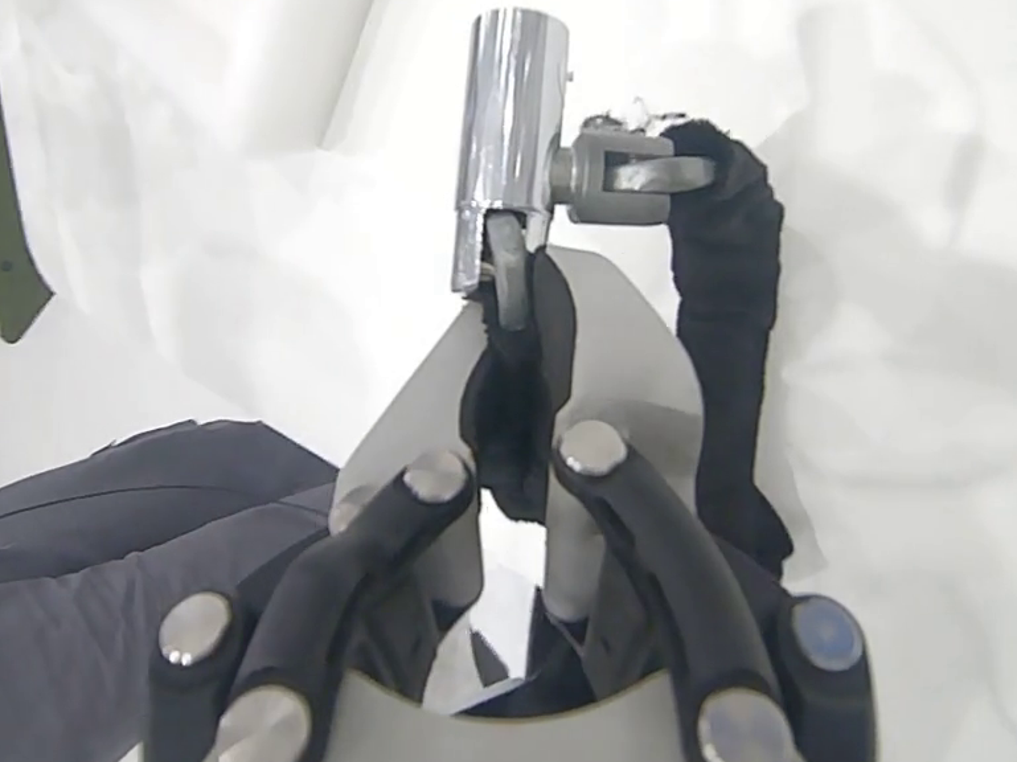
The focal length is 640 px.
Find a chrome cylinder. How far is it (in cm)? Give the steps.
Location: (515, 73)
Edge pixels: (461, 148), (554, 156)
Apparent size = sqrt((554 - 461)^2 + (156 - 148)^2) = 93 px
Real size: about 1.7 cm
Depth = focal length * real size / apparent size = 640 * 1.7 / 93 = 11.7 cm
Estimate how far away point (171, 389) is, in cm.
204.1
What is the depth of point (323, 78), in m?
0.284
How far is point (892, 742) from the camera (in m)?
0.255
